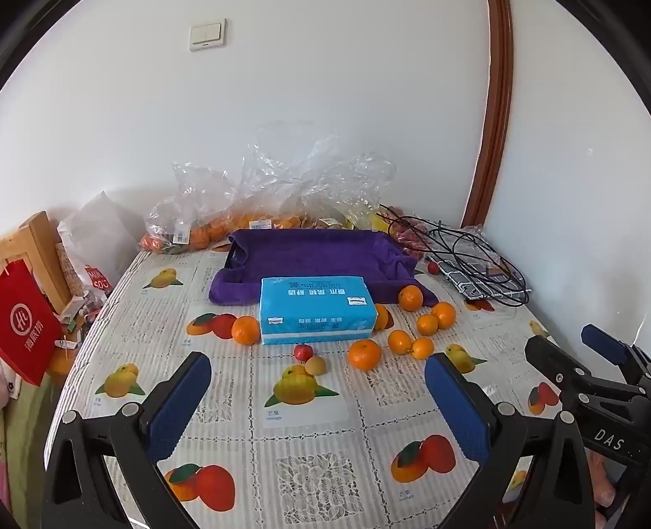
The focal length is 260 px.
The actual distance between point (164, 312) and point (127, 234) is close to 36 cm.
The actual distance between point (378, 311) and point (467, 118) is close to 65 cm.
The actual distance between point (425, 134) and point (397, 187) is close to 18 cm.
